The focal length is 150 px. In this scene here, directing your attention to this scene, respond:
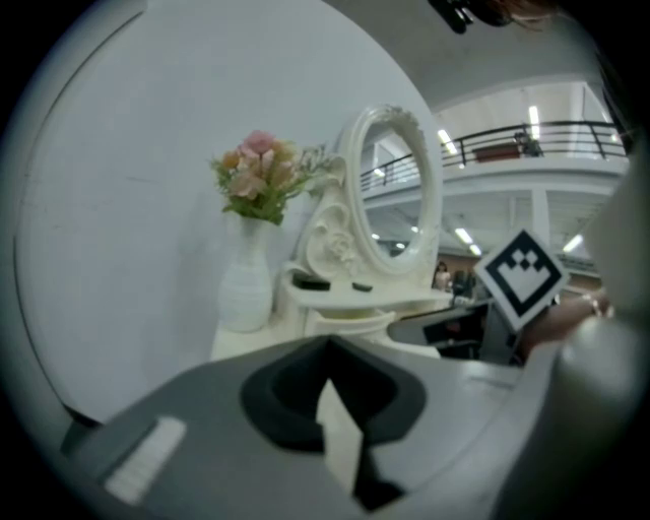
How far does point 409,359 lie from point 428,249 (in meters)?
0.69

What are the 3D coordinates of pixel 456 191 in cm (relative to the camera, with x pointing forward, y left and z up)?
(213.2, -234.9, 125.0)

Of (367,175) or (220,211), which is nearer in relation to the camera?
(220,211)

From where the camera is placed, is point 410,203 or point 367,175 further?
point 367,175

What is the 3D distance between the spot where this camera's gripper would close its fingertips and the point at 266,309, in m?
0.19

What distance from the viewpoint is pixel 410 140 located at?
21.17 inches

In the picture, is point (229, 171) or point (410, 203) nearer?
point (229, 171)

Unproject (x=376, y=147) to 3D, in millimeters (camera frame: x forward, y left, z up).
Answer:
(3533, -1370, 3097)

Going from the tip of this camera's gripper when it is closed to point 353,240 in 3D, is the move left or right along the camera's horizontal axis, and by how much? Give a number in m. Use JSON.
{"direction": "right", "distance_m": 0.067}

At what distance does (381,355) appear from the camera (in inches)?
2.84

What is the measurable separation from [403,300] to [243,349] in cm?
36.6

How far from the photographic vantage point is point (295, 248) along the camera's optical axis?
366 millimetres

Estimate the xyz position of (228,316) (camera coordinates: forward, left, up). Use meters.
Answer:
(0.223, 0.165, -0.094)

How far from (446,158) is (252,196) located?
15.501 feet

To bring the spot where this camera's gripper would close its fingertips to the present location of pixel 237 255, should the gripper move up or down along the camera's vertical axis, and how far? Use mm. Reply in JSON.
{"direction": "up", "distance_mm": 62}

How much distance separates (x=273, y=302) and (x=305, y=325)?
0.465ft

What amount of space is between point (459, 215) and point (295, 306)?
4454 mm

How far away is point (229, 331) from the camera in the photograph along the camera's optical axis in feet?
0.75

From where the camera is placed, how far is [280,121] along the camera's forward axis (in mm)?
297

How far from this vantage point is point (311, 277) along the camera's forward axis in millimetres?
309

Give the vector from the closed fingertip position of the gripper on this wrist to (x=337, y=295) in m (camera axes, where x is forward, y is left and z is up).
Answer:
(0.180, -0.014, -0.013)

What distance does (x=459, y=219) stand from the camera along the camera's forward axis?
10.219 feet

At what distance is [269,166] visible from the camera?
0.607 feet

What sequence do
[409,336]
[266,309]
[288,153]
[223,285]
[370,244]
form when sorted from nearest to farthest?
[409,336]
[288,153]
[223,285]
[266,309]
[370,244]

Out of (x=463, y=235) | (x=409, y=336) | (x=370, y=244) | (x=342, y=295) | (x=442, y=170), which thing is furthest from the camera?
(x=463, y=235)

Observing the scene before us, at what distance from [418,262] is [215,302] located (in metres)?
0.69

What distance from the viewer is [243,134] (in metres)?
0.26
